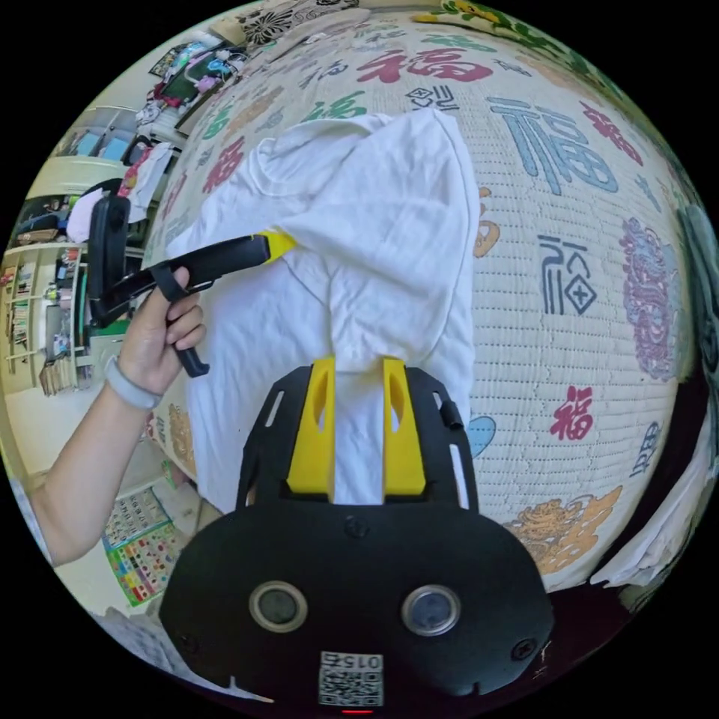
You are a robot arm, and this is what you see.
Query: how far between the point at column 358, row 280 and the point at column 529, row 396
In cm, please.
Result: 14.5 cm.
Query: Can you tell if the point at column 332, row 195 is more than 7 cm away from the camera?
Result: Yes.
Query: which is nearer, the point at column 377, row 464 or the point at column 529, row 396
Result: The point at column 529, row 396.
Query: Given 30 cm, is the point at column 292, row 195 nearer the camera than that?
Result: Yes.
Query: Is the point at column 358, row 280 or the point at column 267, row 329 the nearer one?
Result: The point at column 358, row 280.
Query: In three-dimensional space, how far apart are the point at column 332, row 195 and the point at column 267, row 329? In cm, please.
Result: 13.2 cm.
